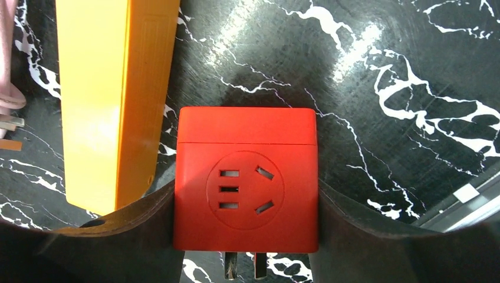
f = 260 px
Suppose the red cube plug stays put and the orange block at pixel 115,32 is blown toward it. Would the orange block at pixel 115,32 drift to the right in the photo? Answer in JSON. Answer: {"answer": "yes"}
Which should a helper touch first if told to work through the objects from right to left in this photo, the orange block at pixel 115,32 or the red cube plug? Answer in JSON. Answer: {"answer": "the red cube plug"}
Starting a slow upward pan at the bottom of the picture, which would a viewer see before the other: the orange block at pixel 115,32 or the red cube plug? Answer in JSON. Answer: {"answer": "the red cube plug"}
